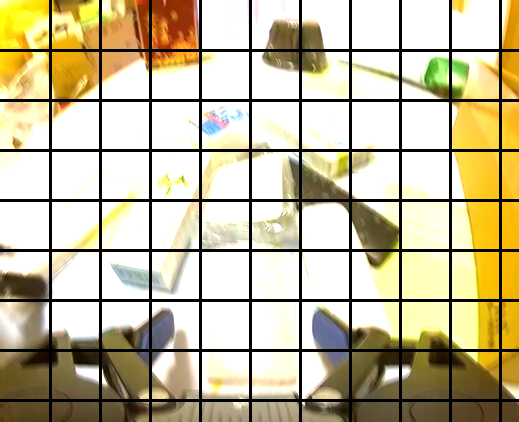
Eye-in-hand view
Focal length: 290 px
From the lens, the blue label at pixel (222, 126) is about 251 mm away.
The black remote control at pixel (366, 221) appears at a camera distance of 211 mm.
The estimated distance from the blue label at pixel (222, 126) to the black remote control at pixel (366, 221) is 144 mm.
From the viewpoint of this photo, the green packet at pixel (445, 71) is 421 mm away.
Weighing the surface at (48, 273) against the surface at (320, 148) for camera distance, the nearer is the surface at (48, 273).
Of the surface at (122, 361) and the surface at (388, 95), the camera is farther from the surface at (388, 95).
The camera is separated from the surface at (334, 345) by 110 mm.
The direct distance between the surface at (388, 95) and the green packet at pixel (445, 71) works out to 150 mm.
